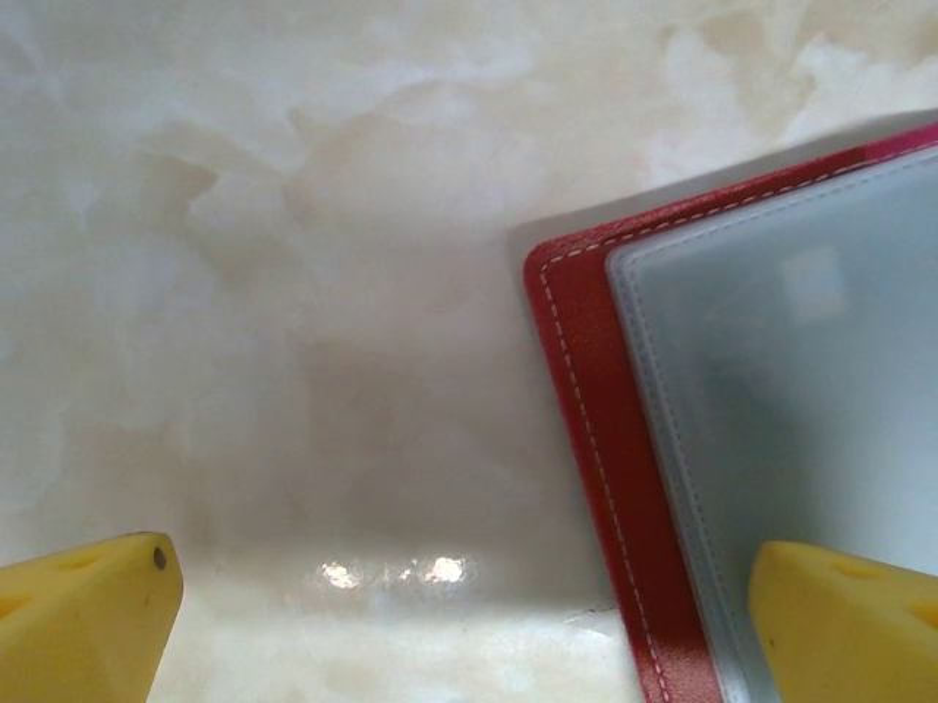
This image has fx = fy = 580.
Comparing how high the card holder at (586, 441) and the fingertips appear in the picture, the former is higher.
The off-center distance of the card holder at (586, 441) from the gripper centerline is 2 cm right.
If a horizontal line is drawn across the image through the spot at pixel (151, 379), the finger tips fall below it.
